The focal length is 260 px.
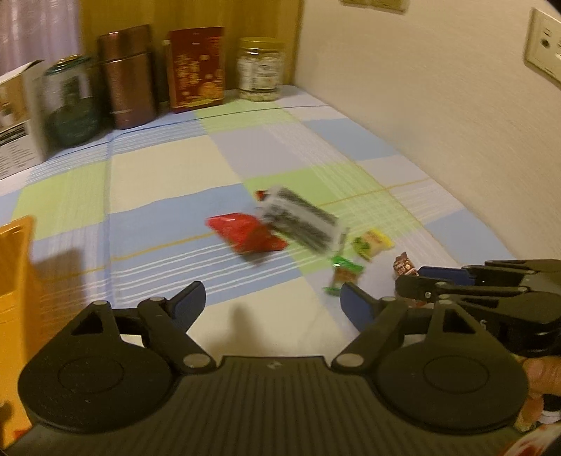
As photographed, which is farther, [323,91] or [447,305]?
[323,91]

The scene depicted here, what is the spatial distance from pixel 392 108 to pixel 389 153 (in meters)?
0.088

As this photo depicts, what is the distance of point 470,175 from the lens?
308 millimetres

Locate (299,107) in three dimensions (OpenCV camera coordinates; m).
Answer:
(0.055, -0.241, 0.515)

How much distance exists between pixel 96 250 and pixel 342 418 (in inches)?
10.73

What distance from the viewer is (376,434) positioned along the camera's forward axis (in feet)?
0.115

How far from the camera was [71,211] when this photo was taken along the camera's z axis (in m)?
0.261

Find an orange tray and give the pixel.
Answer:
(14, 281)

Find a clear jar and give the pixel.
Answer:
[260, 70]

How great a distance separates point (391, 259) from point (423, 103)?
0.278 metres

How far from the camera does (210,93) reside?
1.531ft

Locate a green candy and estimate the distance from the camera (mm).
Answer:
(344, 273), 221 mm

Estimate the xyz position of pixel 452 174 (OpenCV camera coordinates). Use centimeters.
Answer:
(28.4, -7.4, 33.7)

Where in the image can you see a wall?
(438,123)

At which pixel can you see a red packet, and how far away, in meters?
(245, 232), 0.210 meters

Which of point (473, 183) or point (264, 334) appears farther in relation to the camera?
point (473, 183)

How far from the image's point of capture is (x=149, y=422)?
1.43 inches

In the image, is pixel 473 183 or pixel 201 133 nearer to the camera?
pixel 473 183

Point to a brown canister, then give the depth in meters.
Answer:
[127, 75], 0.356 meters

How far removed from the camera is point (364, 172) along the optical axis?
35.8 cm

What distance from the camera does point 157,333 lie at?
72 millimetres

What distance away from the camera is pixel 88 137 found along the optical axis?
1.242ft

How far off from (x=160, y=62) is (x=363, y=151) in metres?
0.413
